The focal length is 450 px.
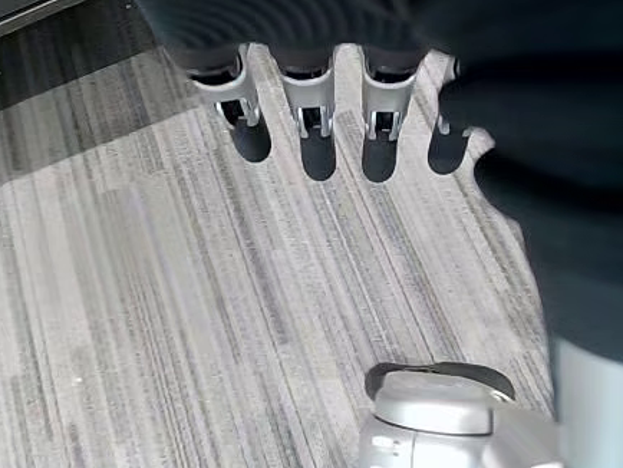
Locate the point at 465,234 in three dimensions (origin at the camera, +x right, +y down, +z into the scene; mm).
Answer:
(200, 1, 559)

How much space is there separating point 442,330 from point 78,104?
2.080 feet

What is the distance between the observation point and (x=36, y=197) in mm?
697

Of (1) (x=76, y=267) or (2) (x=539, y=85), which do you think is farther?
(1) (x=76, y=267)

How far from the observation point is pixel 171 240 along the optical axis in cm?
63.9

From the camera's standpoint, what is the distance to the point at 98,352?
619mm

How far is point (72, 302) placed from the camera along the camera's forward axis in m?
0.644

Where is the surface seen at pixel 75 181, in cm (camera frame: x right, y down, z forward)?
(-34.1, -7.6, 69.1)

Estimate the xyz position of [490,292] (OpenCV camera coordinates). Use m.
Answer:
(0.222, 0.073, 0.536)

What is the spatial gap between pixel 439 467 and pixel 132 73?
693 millimetres

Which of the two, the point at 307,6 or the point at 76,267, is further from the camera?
the point at 76,267

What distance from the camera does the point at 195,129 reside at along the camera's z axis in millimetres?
675

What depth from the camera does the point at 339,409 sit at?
54.1cm

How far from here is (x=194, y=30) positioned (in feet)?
0.304

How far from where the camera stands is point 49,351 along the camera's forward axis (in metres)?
0.633

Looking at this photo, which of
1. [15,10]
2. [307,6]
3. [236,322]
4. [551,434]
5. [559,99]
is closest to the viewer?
[559,99]

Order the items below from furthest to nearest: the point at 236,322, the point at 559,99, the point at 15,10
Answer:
the point at 236,322, the point at 15,10, the point at 559,99

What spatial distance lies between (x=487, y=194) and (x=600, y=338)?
30mm

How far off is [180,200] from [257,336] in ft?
0.735

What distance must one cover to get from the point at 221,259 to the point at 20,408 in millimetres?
318

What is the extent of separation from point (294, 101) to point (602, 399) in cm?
12.8

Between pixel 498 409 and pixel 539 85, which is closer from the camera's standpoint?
pixel 539 85

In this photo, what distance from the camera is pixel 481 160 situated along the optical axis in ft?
0.246
